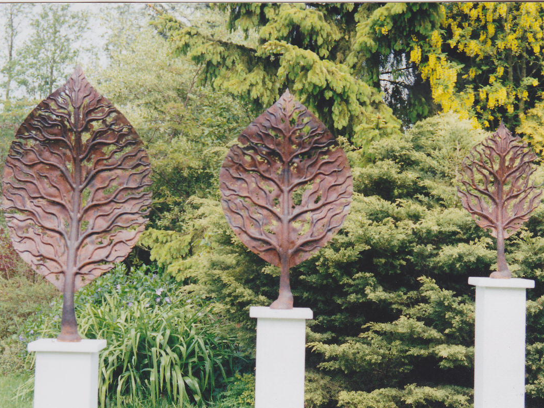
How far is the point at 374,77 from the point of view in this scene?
17.7 feet

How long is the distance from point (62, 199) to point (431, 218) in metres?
2.60

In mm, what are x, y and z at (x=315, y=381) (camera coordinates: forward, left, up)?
(3621, -332, -1363)

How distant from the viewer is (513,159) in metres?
3.08

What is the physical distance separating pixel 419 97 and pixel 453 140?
1.73 m

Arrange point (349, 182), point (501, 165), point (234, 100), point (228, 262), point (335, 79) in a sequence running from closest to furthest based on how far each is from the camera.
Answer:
point (349, 182)
point (501, 165)
point (228, 262)
point (335, 79)
point (234, 100)

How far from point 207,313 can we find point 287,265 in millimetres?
1982

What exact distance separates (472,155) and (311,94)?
2.19m

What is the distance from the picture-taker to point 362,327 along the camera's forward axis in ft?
11.7

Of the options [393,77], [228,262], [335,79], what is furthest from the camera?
[393,77]

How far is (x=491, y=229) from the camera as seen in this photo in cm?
306

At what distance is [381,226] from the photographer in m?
3.54

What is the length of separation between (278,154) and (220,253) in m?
1.67

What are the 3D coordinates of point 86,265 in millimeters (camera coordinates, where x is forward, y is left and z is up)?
(2316, 927, -306)

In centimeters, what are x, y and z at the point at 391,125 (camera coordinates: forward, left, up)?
(461, -117, 77)

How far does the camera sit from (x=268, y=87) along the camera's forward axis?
17.2ft

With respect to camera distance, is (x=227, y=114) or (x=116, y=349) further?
(x=227, y=114)

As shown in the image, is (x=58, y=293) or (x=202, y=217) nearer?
(x=58, y=293)

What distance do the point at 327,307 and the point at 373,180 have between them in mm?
1136

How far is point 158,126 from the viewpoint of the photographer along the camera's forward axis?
6.96 meters

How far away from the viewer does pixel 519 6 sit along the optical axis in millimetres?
5799

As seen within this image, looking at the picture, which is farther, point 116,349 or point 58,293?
point 58,293

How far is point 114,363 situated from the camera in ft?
11.7
